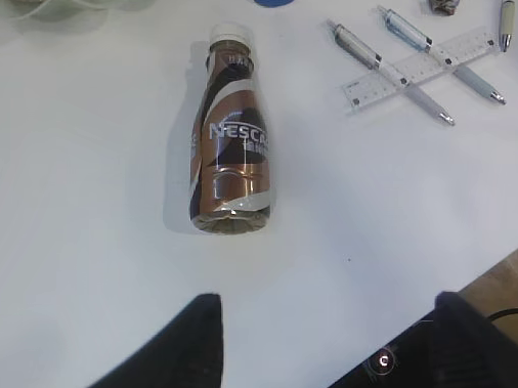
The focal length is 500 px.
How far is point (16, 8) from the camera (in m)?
0.413
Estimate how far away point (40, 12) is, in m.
0.416
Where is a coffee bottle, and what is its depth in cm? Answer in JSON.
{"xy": [230, 181], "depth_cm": 34.7}
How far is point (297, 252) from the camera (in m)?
0.399
